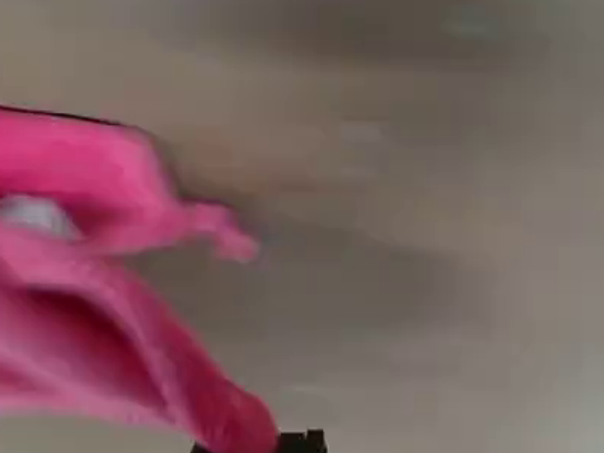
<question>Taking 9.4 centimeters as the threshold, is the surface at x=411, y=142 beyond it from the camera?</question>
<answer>yes</answer>
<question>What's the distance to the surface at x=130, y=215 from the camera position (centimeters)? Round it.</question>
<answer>19 centimeters</answer>
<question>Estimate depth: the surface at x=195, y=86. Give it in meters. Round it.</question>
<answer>0.18 meters</answer>
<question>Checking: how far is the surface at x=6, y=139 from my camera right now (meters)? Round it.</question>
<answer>0.18 meters</answer>
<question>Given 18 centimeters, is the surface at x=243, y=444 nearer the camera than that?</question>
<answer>yes</answer>
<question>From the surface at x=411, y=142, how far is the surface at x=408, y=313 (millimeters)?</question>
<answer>68 millimeters</answer>
